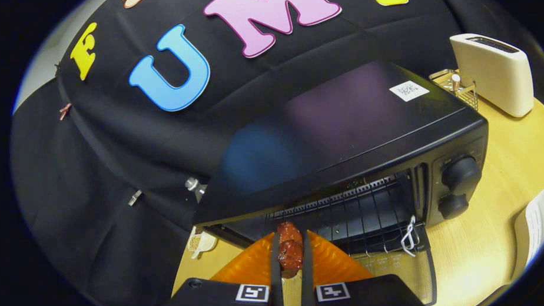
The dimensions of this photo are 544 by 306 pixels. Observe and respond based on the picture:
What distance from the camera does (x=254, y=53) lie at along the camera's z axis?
20.74 inches

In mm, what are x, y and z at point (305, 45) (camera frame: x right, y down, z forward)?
(93, -376, 494)

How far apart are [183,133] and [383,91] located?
2.349ft

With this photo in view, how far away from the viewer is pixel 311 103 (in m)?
0.269

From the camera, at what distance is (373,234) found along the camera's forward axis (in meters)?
0.213

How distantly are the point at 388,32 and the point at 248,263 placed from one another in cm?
71.8

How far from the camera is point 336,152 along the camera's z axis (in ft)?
0.500

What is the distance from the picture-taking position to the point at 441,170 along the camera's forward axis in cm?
10.5

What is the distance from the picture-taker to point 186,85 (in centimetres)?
60.0

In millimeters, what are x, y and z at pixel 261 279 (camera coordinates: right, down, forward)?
(-7, 72, 76)

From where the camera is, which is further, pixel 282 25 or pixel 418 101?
pixel 282 25

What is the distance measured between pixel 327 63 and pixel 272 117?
0.365 m

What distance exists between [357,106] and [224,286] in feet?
0.677

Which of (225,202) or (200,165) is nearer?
(225,202)

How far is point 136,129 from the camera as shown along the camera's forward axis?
2.282 feet

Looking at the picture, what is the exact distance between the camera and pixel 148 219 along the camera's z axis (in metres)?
0.801

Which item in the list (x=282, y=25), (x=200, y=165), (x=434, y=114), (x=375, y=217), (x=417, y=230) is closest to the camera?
(x=434, y=114)

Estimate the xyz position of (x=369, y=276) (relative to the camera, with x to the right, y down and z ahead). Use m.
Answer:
(0.047, 0.071, 0.068)

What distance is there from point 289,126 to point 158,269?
1055 mm

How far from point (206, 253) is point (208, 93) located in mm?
582

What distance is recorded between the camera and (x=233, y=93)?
619 millimetres

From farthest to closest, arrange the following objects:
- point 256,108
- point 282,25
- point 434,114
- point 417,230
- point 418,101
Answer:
1. point 256,108
2. point 282,25
3. point 417,230
4. point 418,101
5. point 434,114

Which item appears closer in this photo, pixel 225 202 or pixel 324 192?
pixel 324 192
